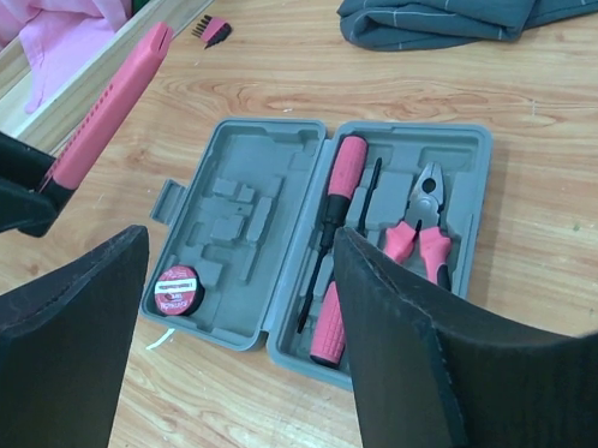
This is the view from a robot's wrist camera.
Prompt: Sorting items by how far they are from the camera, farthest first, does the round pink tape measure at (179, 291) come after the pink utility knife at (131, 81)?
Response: no

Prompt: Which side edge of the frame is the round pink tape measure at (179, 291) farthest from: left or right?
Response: right

